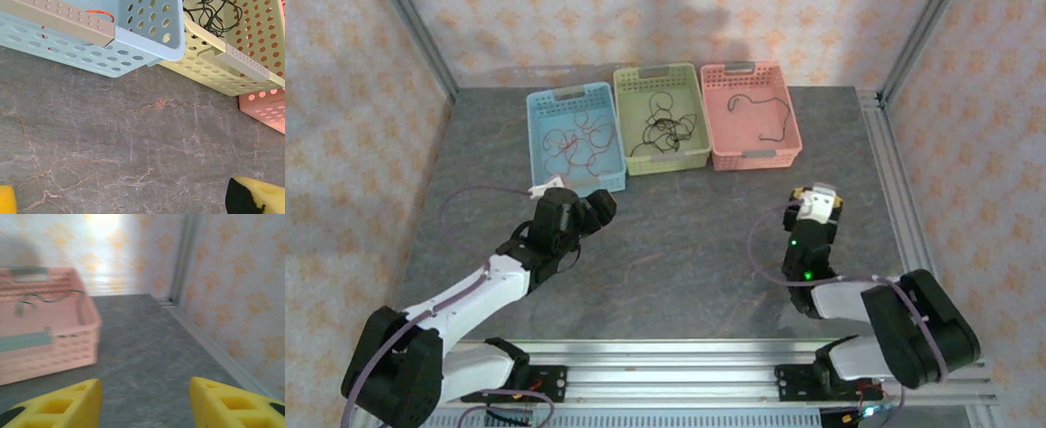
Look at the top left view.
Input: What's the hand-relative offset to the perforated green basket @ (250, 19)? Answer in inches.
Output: right: 7.7; up: 0.4; forward: 13.1
